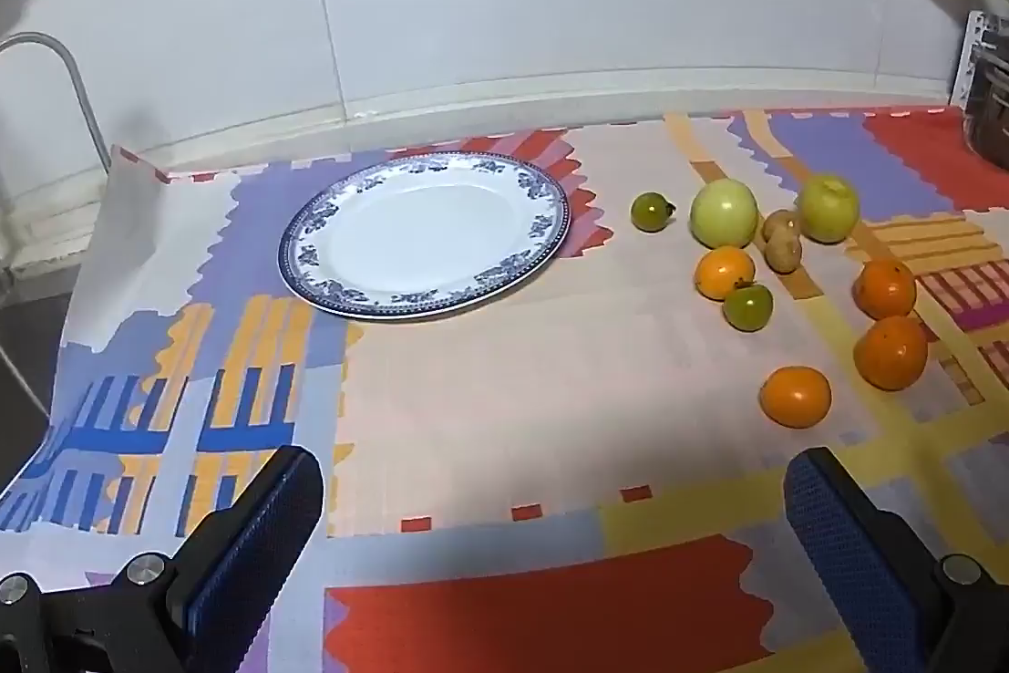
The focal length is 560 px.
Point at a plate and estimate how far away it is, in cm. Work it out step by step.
Location: (425, 234)
Opposite edges: (280, 270), (566, 198)
Size in pixels = √((566 − 280)² + (270 − 198)²) = 295 px
Actual size ≈ 21.7 cm
Depth = focal length × actual size ÷ size in pixels = 560 × 21.7 ÷ 295 = 41.2 cm
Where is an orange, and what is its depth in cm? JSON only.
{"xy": [795, 395], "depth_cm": 25.3}
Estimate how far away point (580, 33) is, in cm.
48.6
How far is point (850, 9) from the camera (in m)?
0.491
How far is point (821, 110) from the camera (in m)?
0.547
